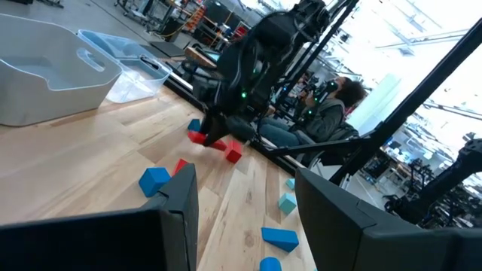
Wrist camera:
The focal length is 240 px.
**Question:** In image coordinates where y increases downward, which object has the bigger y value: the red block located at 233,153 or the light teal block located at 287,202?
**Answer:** The light teal block

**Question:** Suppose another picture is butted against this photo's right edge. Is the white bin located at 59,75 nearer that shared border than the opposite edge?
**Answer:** No

